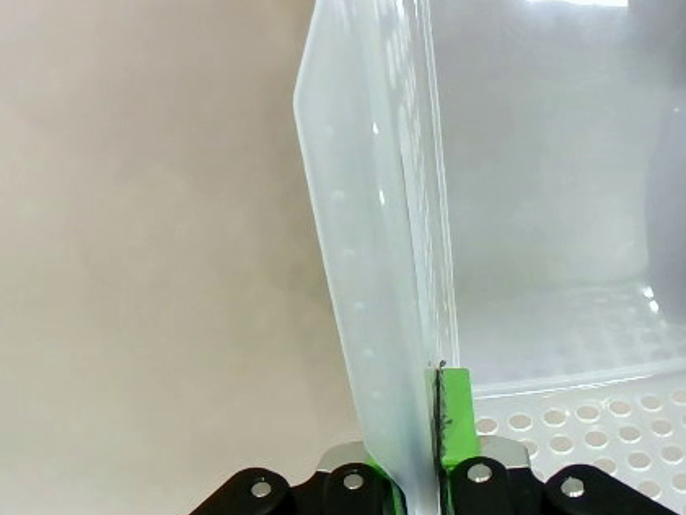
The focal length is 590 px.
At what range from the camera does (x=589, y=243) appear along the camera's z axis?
0.178 m

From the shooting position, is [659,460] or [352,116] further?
[659,460]

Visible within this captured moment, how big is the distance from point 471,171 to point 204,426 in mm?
146

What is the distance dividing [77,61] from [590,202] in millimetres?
164

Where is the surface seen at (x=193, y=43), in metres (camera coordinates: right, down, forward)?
(-0.043, -0.059, 0.154)

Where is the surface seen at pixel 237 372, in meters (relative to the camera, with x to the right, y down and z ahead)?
(-0.039, 0.042, 0.213)

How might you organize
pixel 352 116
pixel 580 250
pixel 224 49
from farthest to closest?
pixel 580 250
pixel 224 49
pixel 352 116

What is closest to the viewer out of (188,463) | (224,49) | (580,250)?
(224,49)

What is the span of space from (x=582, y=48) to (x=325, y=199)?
10.9 centimetres

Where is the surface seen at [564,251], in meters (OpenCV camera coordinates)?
(0.071, -0.001, 0.180)

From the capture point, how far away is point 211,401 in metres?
0.222

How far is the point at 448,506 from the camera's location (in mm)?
100

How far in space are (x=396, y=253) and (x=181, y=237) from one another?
0.115 meters

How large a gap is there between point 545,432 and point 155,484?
17.8cm

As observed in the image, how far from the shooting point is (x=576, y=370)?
0.661ft

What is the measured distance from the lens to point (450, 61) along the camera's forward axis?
0.508ft

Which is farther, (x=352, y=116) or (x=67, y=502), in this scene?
(x=67, y=502)

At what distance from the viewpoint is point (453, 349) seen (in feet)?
0.643

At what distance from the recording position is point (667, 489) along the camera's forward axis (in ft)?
0.524

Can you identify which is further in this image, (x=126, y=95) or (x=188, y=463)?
(x=188, y=463)

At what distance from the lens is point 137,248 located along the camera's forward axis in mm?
190

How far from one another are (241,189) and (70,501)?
0.215 m

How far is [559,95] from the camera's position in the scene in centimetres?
15.7
